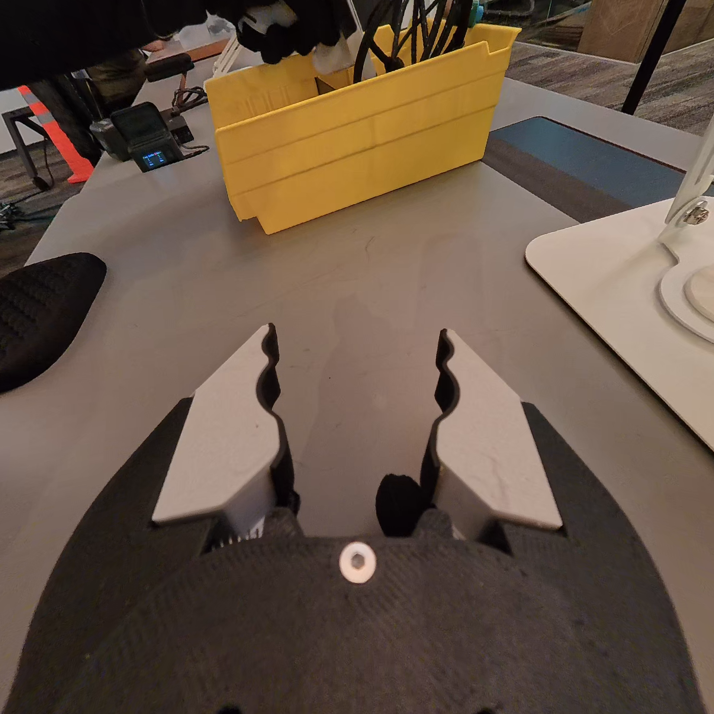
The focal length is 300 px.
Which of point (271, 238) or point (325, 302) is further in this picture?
point (271, 238)

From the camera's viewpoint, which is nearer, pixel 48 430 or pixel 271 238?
pixel 48 430

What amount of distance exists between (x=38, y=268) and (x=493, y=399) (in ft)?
1.557

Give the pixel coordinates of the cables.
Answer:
(417, 35)

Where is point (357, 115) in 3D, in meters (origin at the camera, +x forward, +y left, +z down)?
(0.265, 0.000, -0.214)

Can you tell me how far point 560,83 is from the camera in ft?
7.158

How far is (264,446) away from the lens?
74 millimetres

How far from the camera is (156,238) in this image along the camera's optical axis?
0.372m

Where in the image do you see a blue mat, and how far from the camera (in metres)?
(579, 154), 0.320 metres

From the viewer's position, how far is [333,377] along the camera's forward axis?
209mm

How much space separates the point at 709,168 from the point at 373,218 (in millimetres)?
241

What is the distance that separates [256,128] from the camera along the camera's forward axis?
244 mm

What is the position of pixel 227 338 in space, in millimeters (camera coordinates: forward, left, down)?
(249, 108, -15)

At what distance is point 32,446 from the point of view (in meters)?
0.217

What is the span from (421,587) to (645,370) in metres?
0.197

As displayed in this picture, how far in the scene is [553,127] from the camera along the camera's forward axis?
1.202 ft

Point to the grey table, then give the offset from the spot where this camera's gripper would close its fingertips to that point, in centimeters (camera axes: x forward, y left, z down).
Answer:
(347,270), offset (12.1, 0.9, -6.4)

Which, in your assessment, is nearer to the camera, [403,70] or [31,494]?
[31,494]

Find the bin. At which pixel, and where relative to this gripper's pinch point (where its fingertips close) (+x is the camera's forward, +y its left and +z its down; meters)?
(347, 154), offset (0.137, 0.009, -0.181)

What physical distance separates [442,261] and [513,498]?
0.230 meters

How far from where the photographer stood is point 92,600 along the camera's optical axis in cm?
4.8
